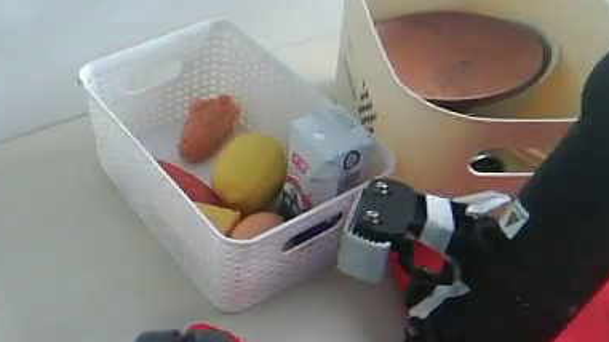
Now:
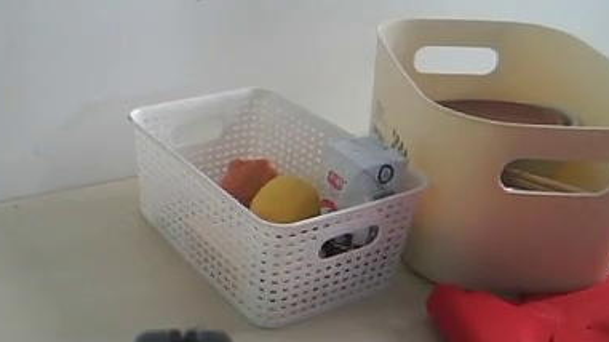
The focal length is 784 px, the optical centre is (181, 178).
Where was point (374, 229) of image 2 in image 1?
[339, 215]
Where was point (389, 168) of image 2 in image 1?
[355, 154]
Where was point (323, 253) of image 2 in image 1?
[286, 247]
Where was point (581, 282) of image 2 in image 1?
hidden
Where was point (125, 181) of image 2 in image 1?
[82, 120]
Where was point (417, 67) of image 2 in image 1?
out of view
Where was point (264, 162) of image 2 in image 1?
[227, 98]
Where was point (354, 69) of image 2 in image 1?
out of view
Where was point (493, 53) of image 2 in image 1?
out of view
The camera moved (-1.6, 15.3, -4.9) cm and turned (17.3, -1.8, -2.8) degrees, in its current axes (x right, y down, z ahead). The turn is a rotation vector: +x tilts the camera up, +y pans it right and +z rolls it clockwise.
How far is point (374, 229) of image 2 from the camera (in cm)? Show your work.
Match in image 1: (339, 215)
Lens distortion: small
Corrected for the turn = (339, 215) rotated by (-17.3, 1.8, 2.8) degrees = (368, 474)
Disparity in y = 474 - 229 = 245 px
Pixels from centre = 474 - 178 = 296 px
Depth = (focal length * move down - pixels from centre * move ahead) / disparity = (784 * 15.3 - 296 * (-4.9)) / 245 = (11995.2 - (-1450.4)) / 245 = 13445.6 / 245 = 54.9 cm
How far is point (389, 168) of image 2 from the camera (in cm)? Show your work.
Match in image 1: (355, 154)
Lens distortion: small
Corrected for the turn = (355, 154) rotated by (-17.3, 1.8, 2.8) degrees = (384, 407)
Disparity in y = 407 - 168 = 239 px
Pixels from centre = 407 - 178 = 229 px
Depth = (focal length * move down - pixels from centre * move ahead) / disparity = (784 * 15.3 - 229 * (-4.9)) / 239 = (11995.2 - (-1122.1)) / 239 = 13117.3 / 239 = 54.9 cm
